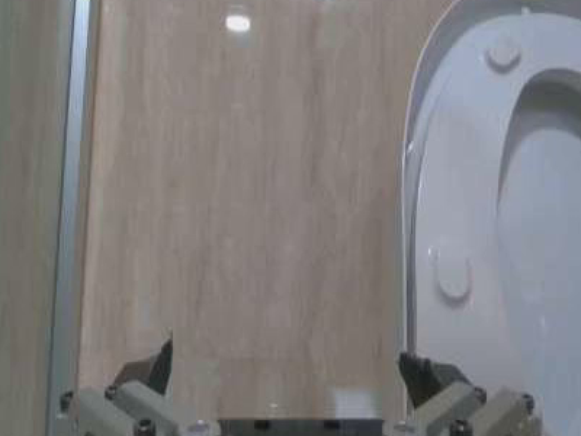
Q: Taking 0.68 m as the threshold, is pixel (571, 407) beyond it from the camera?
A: Nope.
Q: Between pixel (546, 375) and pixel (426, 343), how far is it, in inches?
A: Approximately 6.8 in.
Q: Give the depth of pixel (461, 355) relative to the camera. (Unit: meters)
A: Approximately 0.406 m.
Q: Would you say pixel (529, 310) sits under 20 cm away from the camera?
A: Nope.
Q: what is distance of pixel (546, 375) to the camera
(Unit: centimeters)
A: Approximately 48.9 cm.
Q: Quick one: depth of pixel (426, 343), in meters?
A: Approximately 0.405 m.
